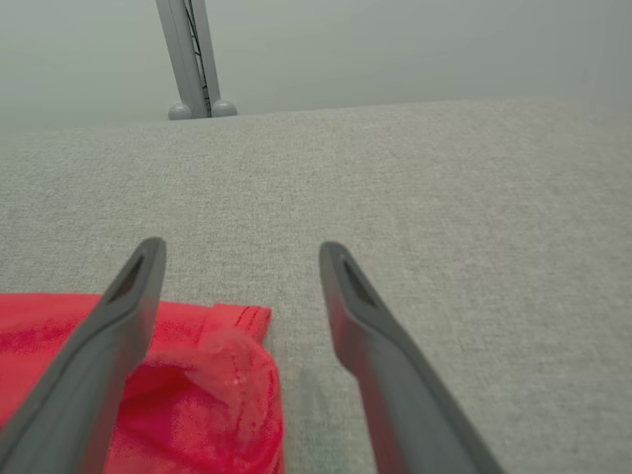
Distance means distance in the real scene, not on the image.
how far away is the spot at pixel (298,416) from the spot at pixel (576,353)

0.110 m

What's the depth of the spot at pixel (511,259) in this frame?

0.199 m

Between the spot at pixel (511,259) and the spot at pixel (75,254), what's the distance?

0.217 m

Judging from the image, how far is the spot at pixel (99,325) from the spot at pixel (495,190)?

0.222 m

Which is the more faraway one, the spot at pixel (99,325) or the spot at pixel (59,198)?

The spot at pixel (59,198)

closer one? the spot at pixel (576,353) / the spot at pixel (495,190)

The spot at pixel (576,353)

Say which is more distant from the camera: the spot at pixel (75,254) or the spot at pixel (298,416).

The spot at pixel (75,254)

